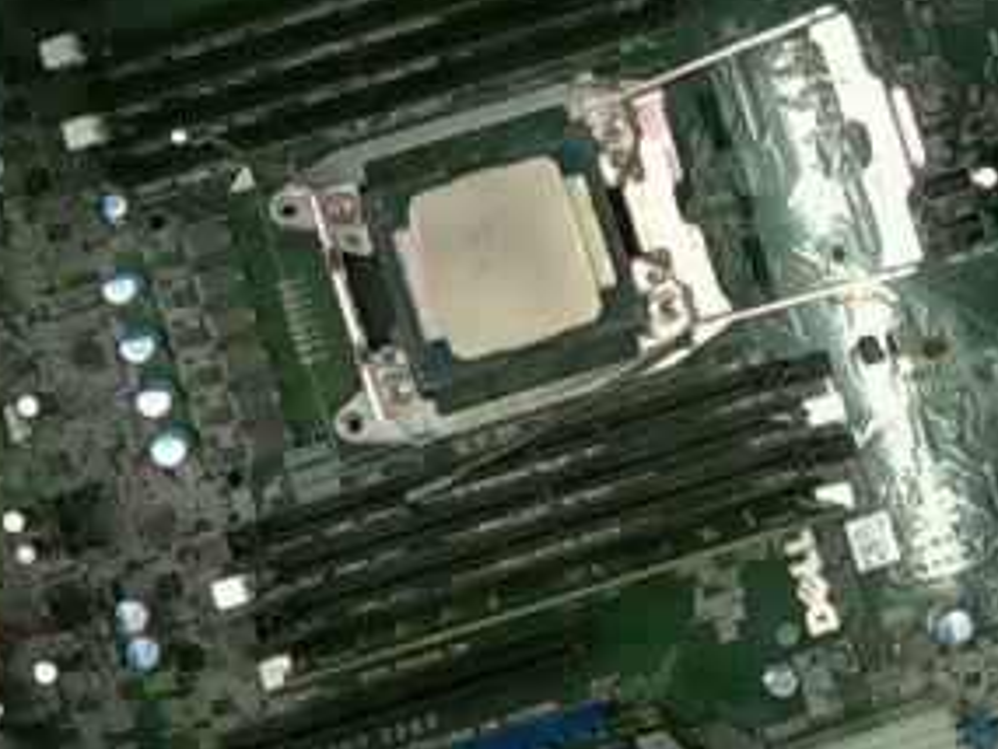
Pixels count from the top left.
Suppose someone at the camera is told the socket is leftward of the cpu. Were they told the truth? yes
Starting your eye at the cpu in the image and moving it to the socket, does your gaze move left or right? left
